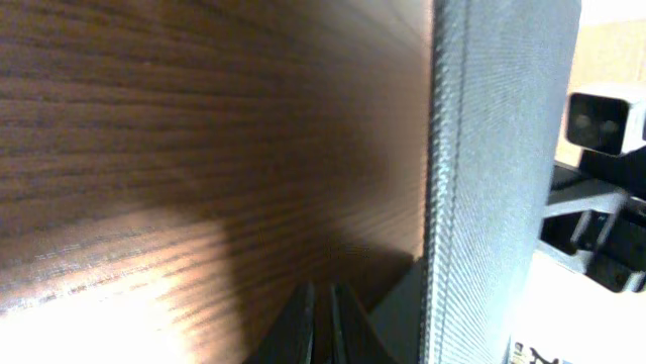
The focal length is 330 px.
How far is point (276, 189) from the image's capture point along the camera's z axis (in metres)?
0.14

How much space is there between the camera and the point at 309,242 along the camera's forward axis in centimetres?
16.8

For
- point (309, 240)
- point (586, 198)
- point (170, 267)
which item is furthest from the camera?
point (586, 198)

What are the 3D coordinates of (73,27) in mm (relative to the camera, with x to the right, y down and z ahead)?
(-63, -38, 81)

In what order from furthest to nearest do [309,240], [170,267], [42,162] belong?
[309,240]
[170,267]
[42,162]

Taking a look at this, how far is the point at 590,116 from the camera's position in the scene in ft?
0.73

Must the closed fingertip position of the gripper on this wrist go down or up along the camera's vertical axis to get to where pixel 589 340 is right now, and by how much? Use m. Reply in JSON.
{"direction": "down", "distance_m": 0.355}

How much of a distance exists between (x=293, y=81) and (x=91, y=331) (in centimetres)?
11.4

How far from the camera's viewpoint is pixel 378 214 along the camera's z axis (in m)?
0.22

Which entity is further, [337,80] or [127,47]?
[337,80]

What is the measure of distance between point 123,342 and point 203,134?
0.230 ft

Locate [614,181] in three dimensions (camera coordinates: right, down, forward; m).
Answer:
(0.204, -0.001, 0.229)

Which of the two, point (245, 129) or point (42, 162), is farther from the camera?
point (245, 129)

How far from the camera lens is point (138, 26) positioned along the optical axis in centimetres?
9.2

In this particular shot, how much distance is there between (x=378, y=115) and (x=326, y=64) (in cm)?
5.9

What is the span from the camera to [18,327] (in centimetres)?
8.0

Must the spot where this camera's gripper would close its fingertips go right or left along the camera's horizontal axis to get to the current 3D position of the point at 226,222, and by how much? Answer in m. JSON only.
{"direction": "left", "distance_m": 0.037}

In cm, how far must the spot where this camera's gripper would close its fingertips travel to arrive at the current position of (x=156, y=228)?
5.7

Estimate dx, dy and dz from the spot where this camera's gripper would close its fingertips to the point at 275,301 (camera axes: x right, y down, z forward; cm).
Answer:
(-2.3, 2.2, 5.8)

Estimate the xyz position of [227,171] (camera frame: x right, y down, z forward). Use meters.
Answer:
(-0.037, -0.004, 0.123)

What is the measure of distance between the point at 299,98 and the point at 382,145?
0.278 ft

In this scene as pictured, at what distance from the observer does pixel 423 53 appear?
0.809ft

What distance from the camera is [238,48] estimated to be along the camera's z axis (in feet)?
0.39

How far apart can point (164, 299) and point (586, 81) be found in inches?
36.91

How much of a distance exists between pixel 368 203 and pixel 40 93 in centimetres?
16.8

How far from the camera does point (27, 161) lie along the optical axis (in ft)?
0.25

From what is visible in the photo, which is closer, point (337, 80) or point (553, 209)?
point (337, 80)
